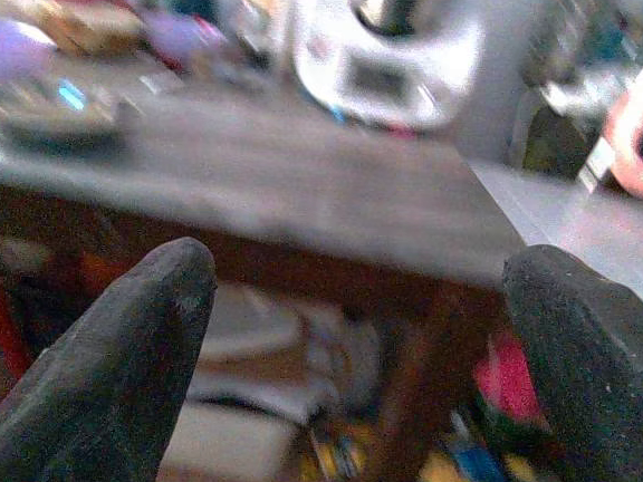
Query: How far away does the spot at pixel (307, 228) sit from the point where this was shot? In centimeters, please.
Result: Estimated at 37 centimeters.
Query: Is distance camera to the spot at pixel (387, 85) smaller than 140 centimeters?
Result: Yes.
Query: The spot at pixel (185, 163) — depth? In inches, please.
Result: About 17 inches.
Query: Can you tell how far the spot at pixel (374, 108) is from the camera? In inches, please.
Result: Looks like 27 inches.
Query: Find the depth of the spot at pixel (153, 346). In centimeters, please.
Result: The camera is 7 centimeters from the spot at pixel (153, 346).
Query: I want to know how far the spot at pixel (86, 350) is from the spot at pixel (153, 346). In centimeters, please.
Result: ~1 centimeter
